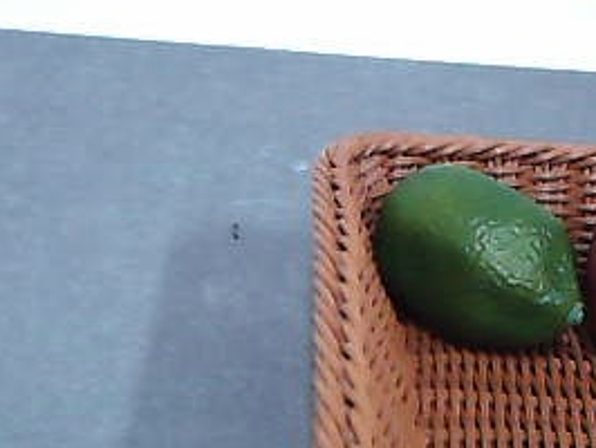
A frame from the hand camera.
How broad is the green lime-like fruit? 5.7 cm
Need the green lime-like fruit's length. 8.0 cm
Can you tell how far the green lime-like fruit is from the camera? 34.6 cm
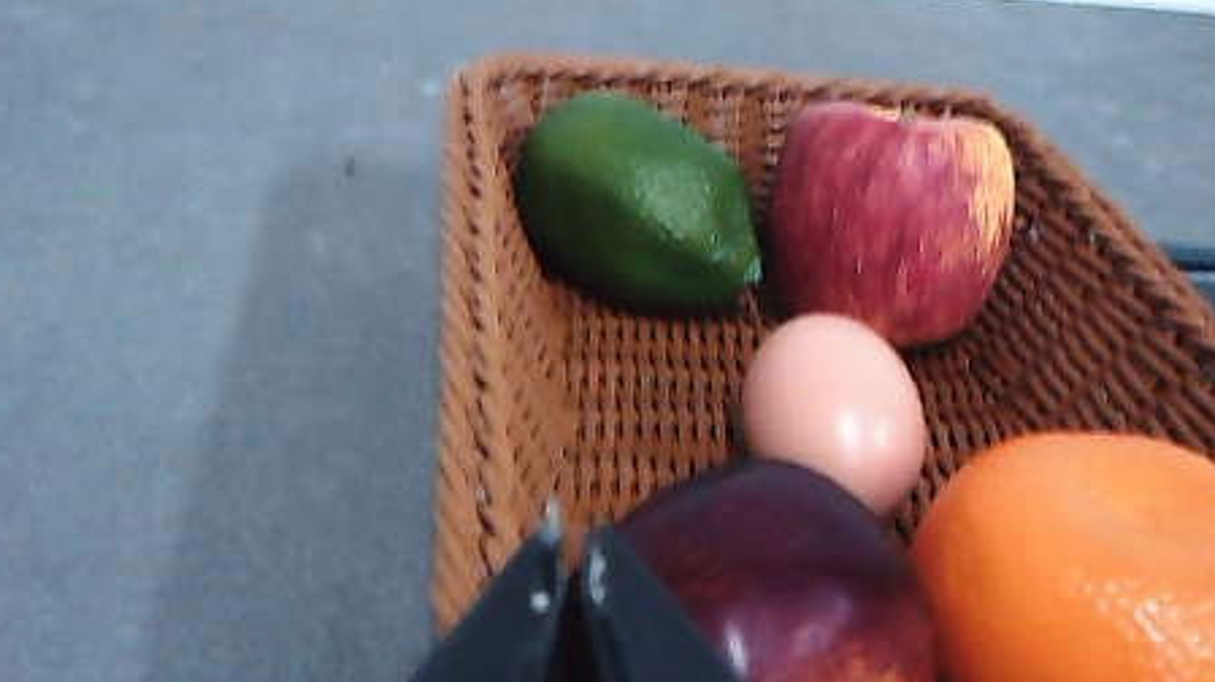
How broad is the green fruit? 5.6 cm
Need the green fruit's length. 8.1 cm
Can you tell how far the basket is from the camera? 33.9 cm
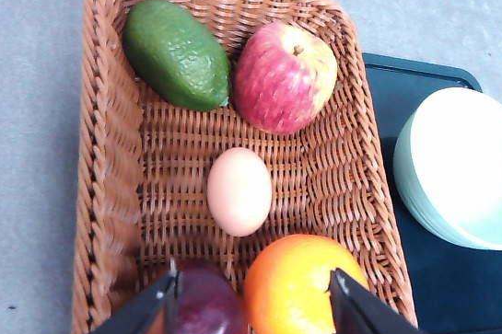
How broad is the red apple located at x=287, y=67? 6.7 cm
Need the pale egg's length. 5.9 cm
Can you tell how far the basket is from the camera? 29.5 cm
